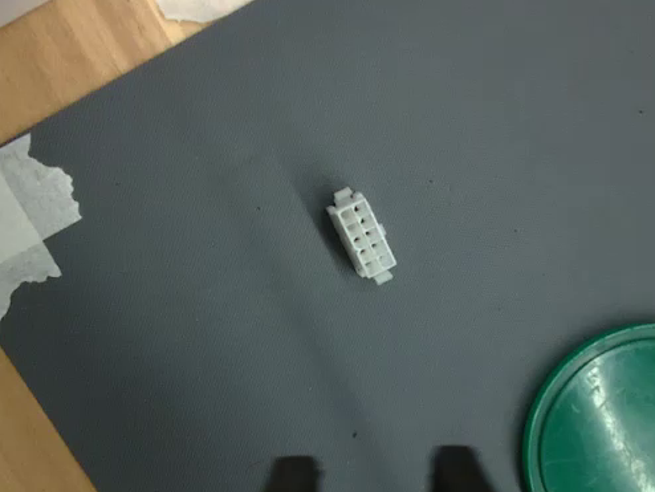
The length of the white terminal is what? 3 centimetres
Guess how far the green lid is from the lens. 27 centimetres
